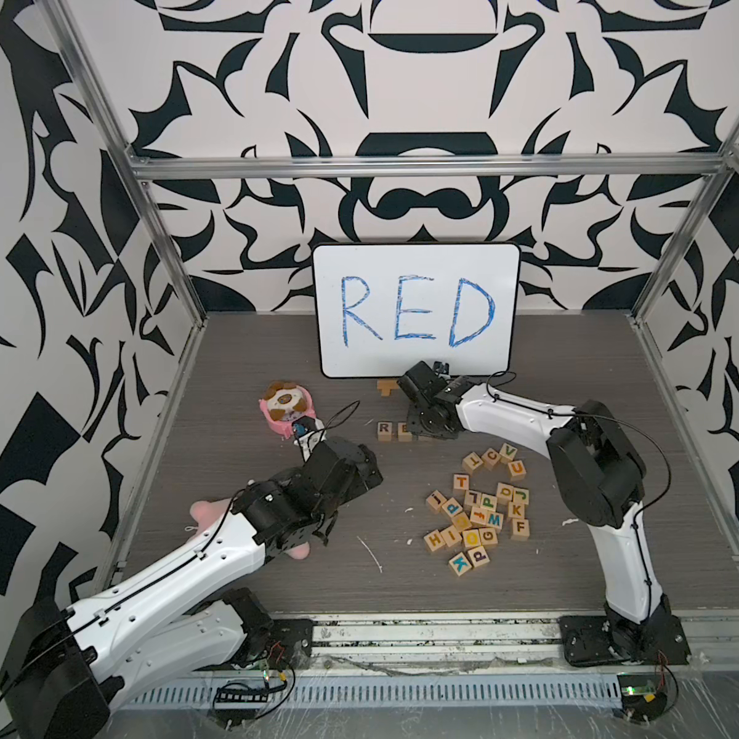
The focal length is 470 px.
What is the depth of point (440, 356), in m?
1.013
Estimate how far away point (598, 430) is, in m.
0.564
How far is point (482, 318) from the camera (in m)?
0.981
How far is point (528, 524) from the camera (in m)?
0.857
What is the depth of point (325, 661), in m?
0.739
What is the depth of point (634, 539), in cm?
59.3
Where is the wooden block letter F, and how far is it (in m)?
(521, 531), 0.850 m
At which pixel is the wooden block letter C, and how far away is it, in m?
(491, 457), 0.938 m
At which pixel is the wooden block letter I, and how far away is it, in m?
(451, 536), 0.842 m
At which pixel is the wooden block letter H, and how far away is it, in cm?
(434, 539), 84.0 cm
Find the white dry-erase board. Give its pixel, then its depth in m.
(380, 311), 0.974 m
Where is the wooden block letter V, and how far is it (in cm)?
(505, 457), 94.8 cm
